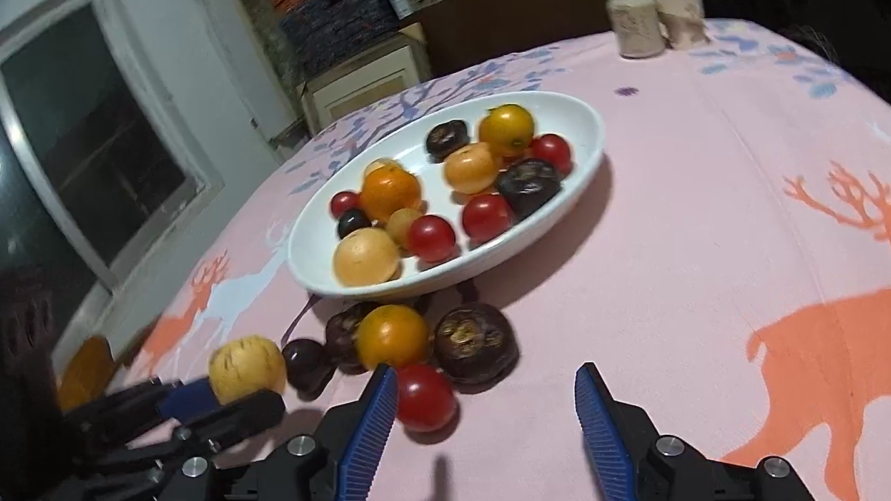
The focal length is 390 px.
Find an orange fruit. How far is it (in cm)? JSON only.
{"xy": [393, 334], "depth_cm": 17.2}
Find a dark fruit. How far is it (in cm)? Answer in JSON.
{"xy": [477, 348], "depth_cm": 16.4}
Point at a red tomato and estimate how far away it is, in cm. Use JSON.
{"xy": [428, 405], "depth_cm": 14.9}
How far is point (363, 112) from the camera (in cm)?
67.3
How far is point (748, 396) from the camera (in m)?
0.120
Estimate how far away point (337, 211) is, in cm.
30.0
